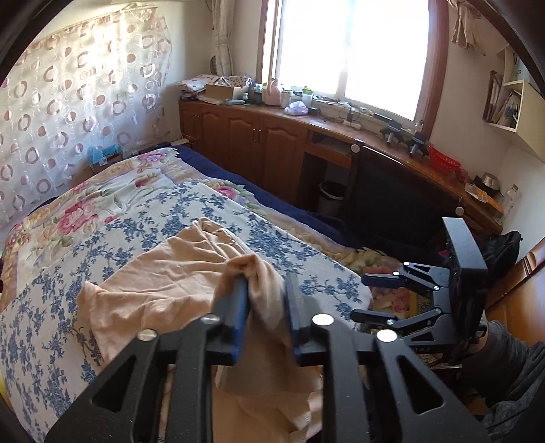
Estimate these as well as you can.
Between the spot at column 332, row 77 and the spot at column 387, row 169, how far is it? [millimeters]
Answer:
About 1166mm, straight-line.
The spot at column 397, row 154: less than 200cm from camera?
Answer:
Yep.
